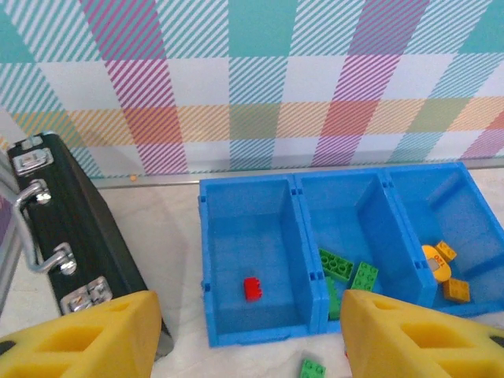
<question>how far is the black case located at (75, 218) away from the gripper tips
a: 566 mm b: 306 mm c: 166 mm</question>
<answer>b</answer>
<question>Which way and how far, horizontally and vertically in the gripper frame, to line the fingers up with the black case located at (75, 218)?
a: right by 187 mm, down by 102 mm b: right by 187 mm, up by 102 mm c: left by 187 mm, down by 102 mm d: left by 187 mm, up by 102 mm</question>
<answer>c</answer>
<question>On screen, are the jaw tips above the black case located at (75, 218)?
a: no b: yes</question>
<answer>a</answer>
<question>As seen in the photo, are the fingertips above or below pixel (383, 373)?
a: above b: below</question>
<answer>a</answer>
